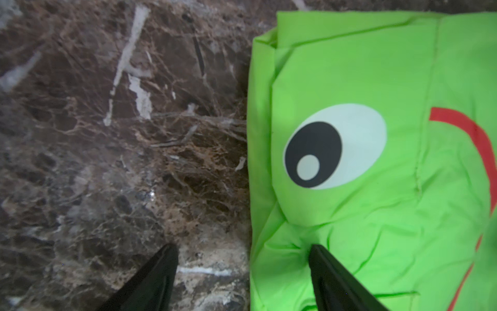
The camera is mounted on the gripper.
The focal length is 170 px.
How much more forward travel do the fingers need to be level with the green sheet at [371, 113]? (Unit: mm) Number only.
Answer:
18
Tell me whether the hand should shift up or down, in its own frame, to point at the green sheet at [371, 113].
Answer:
up
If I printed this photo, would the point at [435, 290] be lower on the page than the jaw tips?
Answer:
yes
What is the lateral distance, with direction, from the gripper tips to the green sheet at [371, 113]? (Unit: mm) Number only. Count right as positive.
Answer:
+60
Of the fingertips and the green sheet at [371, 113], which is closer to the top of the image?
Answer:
the green sheet at [371, 113]
